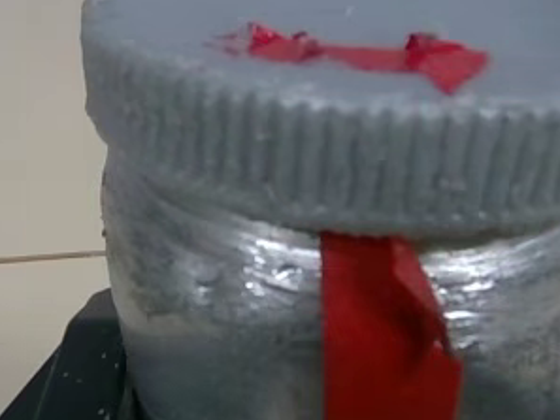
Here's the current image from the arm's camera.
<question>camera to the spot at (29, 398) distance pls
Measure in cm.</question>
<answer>6.6 cm</answer>
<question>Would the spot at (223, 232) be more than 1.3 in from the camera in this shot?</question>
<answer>Yes</answer>
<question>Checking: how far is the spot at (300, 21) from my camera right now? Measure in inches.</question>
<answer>2.4 in</answer>
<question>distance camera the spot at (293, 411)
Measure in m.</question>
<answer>0.056 m</answer>
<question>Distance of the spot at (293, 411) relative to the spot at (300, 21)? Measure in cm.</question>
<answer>3.1 cm</answer>
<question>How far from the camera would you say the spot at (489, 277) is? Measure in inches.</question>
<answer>2.2 in</answer>
